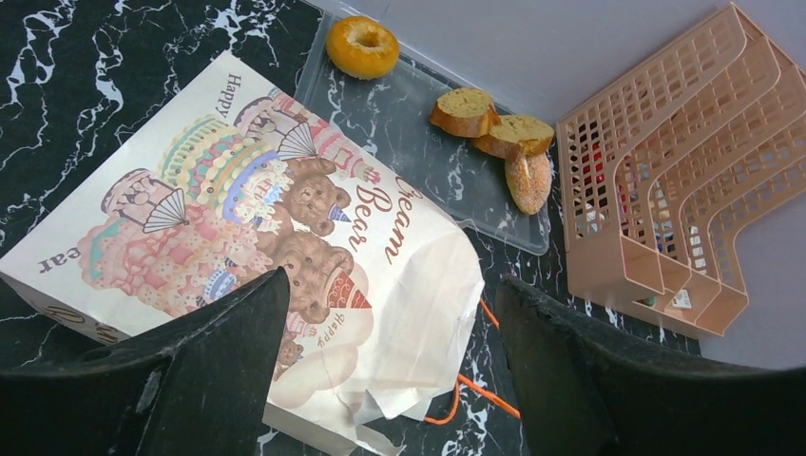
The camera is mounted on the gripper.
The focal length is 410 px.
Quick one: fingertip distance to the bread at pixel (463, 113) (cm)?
My estimate: 43.3 centimetres.

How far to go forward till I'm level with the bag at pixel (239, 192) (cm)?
11.1 centimetres in the pointing direction.

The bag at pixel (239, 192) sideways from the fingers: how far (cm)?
It comes to 10.2 centimetres to the left.

